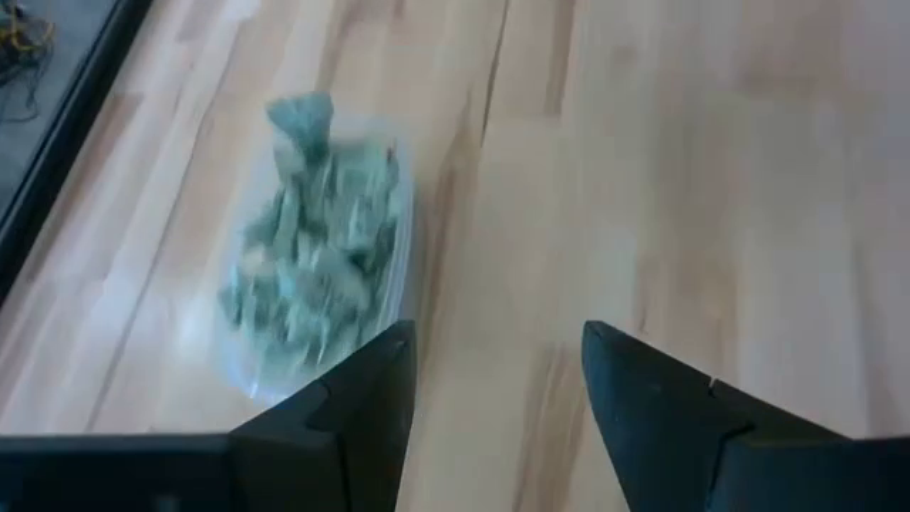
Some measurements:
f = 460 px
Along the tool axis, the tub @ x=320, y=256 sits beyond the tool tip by 4 inches.
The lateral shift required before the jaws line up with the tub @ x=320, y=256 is 3 inches to the left.
